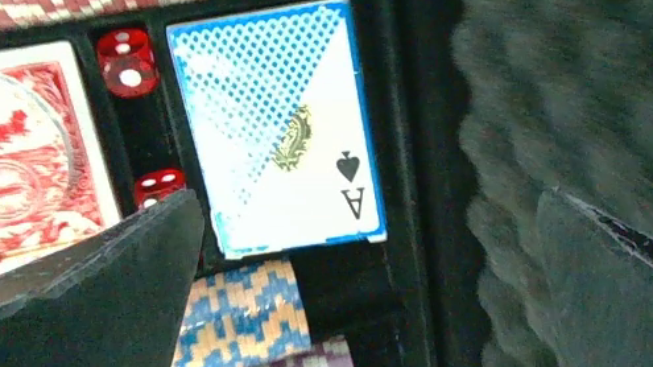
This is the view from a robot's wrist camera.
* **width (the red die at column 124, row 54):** 0.017 m
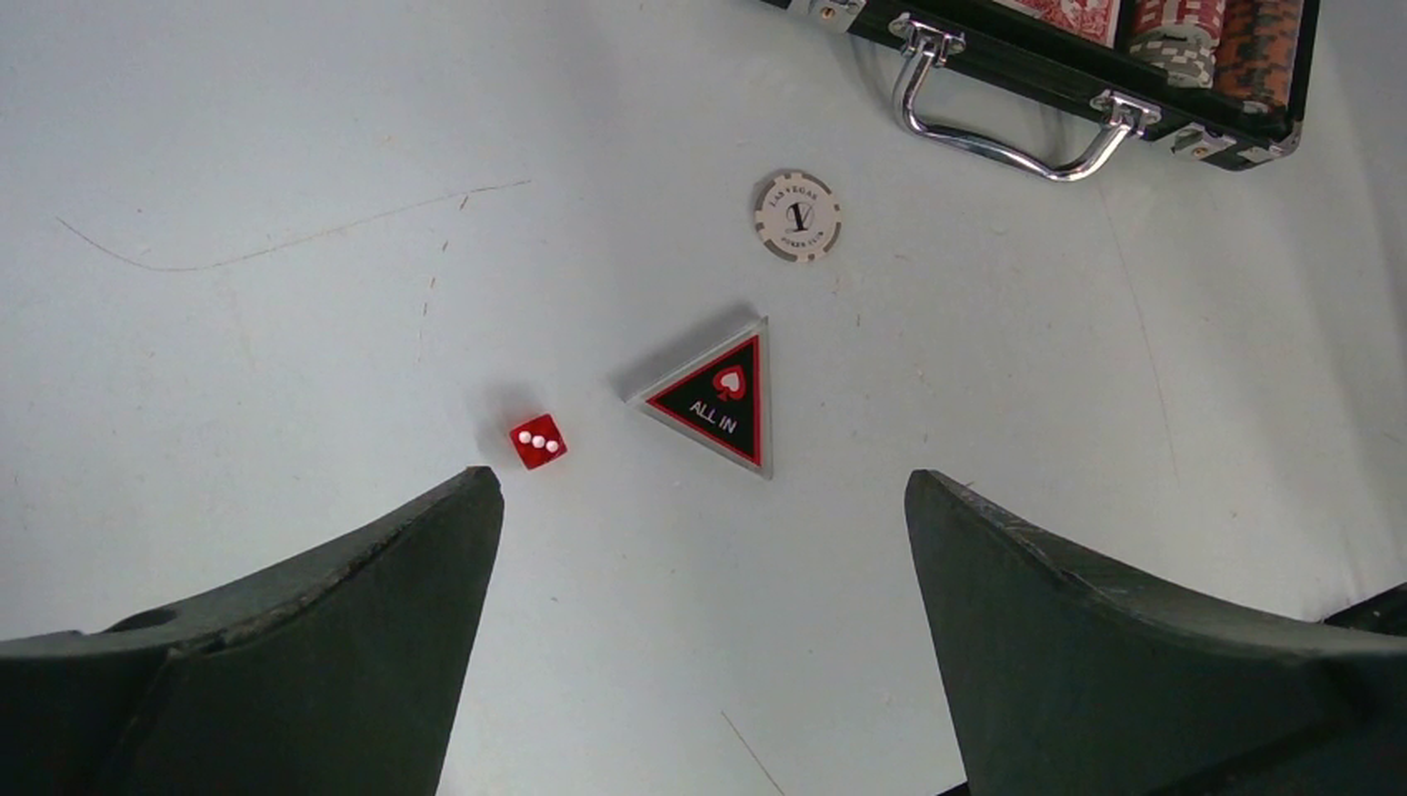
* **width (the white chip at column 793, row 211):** 0.039 m
